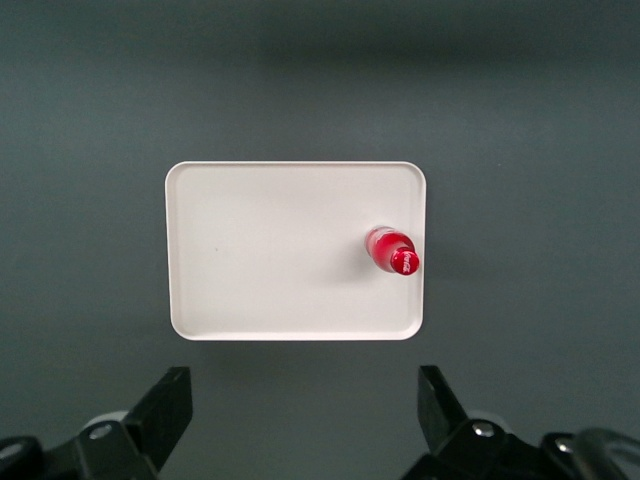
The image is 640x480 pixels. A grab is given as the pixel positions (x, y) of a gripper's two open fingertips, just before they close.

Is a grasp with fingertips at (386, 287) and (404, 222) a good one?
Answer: Yes

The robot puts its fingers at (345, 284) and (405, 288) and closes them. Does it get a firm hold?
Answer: No

